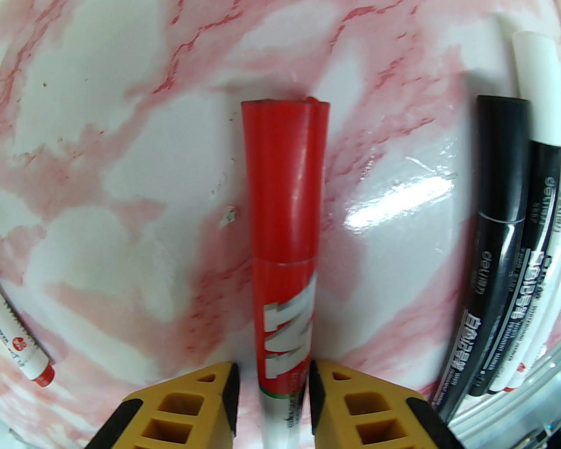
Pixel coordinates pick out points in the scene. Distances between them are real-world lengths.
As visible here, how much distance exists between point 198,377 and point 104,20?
0.326 feet

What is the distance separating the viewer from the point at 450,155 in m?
0.063

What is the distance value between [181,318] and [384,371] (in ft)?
0.240

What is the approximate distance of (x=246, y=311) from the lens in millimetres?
80

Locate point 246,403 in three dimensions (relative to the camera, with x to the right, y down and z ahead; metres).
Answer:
(-0.010, 0.068, 0.098)

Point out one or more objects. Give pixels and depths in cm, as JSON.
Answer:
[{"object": "pink-and-white marbled tabletop", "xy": [109, 140], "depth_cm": 6.1}, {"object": "slim marker", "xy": [285, 315], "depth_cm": 6.5}]

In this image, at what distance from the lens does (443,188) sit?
0.219 feet

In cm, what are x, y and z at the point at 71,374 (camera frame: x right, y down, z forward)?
(-9.3, 6.9, 9.7)

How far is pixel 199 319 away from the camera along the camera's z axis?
8.1 centimetres

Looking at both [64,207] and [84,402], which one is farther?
[84,402]

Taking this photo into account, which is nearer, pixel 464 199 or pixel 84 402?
pixel 464 199

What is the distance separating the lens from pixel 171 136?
6.2 cm

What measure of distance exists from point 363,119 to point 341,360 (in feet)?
0.243

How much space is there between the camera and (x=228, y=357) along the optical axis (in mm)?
87

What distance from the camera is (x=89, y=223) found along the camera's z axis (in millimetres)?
69

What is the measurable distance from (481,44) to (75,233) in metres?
0.125

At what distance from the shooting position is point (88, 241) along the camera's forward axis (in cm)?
7.1
